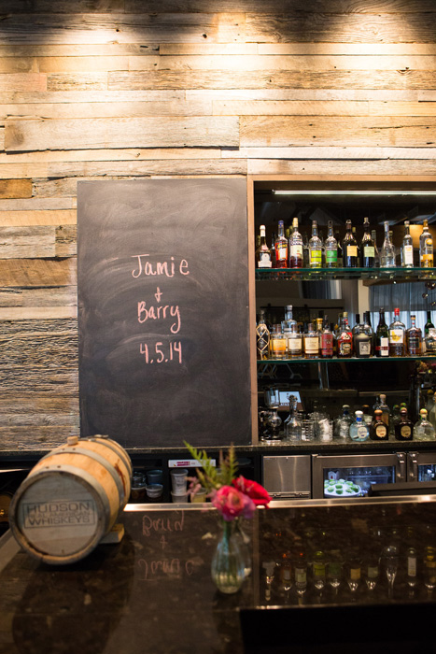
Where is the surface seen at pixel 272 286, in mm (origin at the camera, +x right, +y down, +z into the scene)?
(364, -273, 3057)

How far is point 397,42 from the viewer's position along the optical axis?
114 inches

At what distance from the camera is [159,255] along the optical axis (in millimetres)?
2721

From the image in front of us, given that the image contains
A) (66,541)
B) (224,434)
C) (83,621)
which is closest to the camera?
(83,621)

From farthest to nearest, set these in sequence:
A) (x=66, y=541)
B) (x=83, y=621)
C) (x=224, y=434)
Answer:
(x=224, y=434)
(x=66, y=541)
(x=83, y=621)

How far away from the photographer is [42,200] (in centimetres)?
282

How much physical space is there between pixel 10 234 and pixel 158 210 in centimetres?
94

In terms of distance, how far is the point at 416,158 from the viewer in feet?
9.43

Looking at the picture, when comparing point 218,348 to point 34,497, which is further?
point 218,348

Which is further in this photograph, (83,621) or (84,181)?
(84,181)

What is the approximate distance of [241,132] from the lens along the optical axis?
2812 millimetres

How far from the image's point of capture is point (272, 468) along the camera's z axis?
266 centimetres

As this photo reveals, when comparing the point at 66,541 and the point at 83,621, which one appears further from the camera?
the point at 66,541

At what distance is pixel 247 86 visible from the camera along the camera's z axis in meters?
2.83

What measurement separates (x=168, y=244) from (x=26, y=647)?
7.04 feet

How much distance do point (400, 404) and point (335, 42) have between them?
2384mm

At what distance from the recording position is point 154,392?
2.70m

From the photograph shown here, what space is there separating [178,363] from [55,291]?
0.89 meters

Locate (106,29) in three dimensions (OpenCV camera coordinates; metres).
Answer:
(-0.69, -1.85, 2.82)

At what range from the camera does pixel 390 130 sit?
2.87m

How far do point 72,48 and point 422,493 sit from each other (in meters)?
3.11

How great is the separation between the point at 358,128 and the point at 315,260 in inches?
33.9

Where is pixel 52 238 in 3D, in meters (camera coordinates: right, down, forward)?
(-1.02, -0.55, 2.81)
